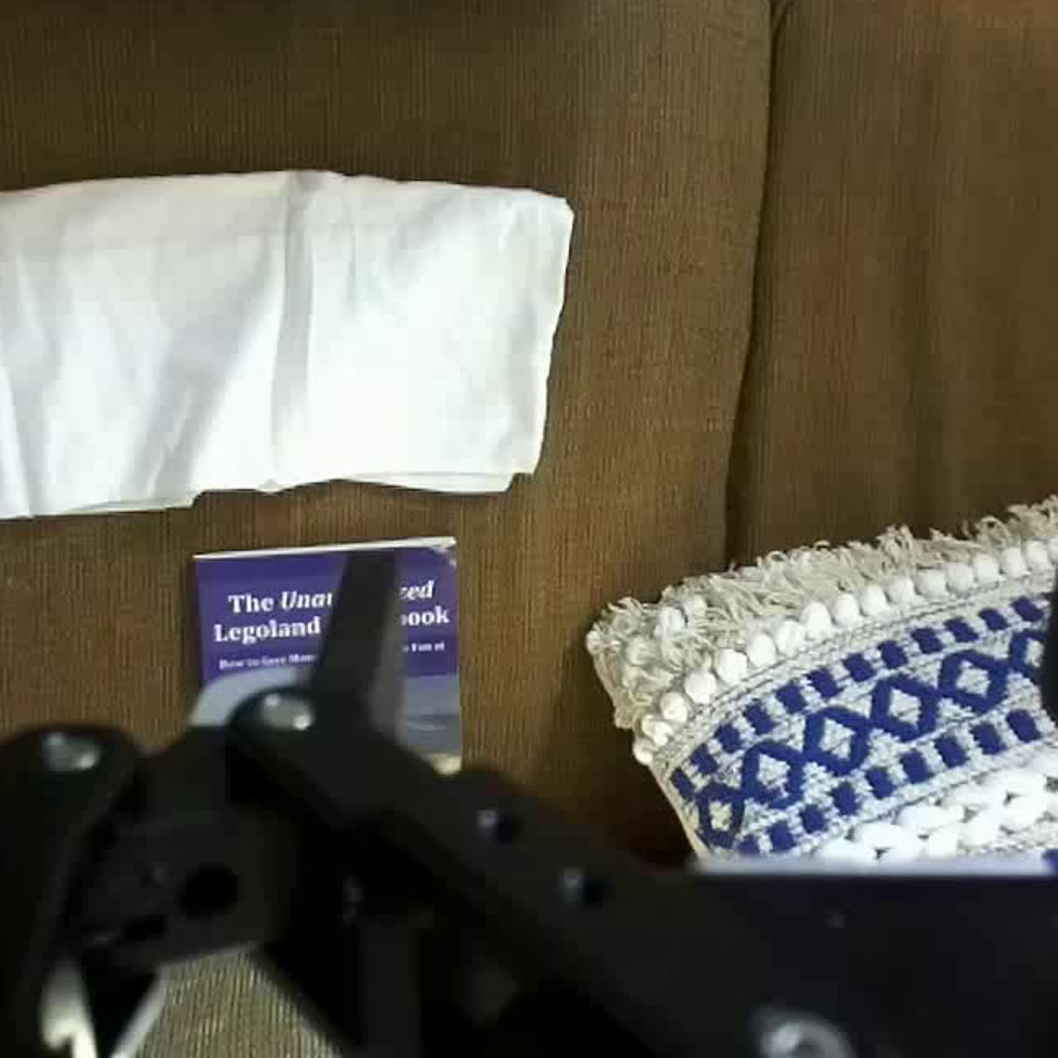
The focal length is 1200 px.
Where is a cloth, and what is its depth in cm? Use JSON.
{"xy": [90, 346], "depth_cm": 66.5}
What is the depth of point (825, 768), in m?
0.658
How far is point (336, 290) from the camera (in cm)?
66.7
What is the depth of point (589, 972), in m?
0.076
